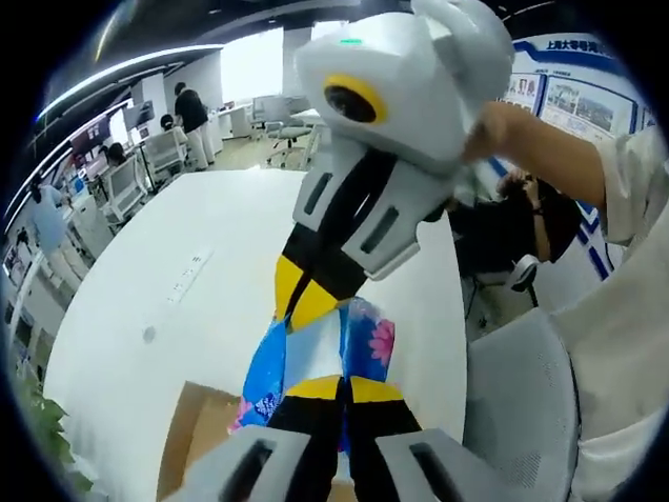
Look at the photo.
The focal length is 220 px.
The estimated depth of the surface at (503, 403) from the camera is 0.199 metres.
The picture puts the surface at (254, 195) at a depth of 0.664 metres.
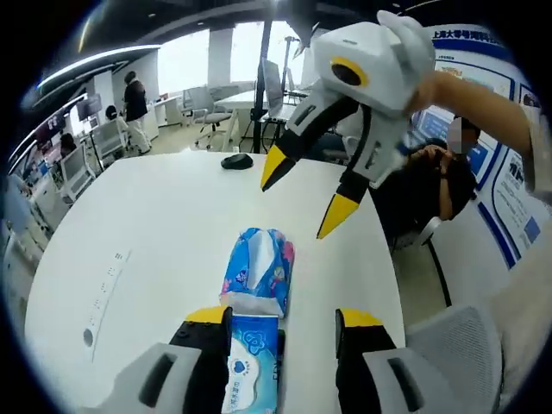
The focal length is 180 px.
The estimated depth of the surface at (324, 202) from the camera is 0.449 metres.
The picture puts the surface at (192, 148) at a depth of 2.384 metres.
